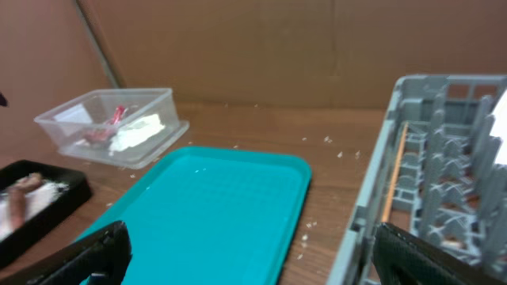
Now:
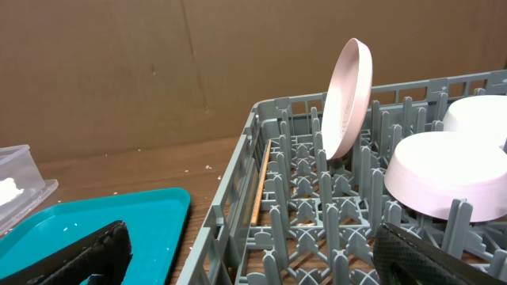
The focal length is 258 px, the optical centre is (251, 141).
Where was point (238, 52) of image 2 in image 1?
[390, 12]
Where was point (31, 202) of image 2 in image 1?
[170, 138]
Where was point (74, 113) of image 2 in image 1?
[206, 62]
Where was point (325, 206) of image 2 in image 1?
[493, 237]
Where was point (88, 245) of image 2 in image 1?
on the gripper
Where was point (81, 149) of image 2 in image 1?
[206, 96]
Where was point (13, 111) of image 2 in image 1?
[159, 54]
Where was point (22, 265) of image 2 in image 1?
[168, 193]
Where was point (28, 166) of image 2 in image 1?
[169, 107]
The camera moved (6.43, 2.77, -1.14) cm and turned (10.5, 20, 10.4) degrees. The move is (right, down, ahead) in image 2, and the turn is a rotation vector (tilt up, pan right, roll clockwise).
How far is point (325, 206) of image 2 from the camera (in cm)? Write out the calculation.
Match in image 1: (493, 237)
Lens distortion: small
With the camera's turn undone = (493, 237) rotated by (-10.5, -20, -10.4) degrees = (385, 234)
Parallax in x = 385 - 325 = 60 px
Pixels from centre = 385 - 251 = 134 px
Depth = (focal length · move right - pixels from centre · move ahead) / parallax = (258 · 6.43 - 134 · (-1.14)) / 60 = (1658.94 - (-152.76)) / 60 = 1811.7 / 60 = 30.2 cm
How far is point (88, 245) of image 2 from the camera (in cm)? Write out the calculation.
Match in image 1: it moves with the camera, so can't triangulate
Depth by eye ≈ 7.3 cm
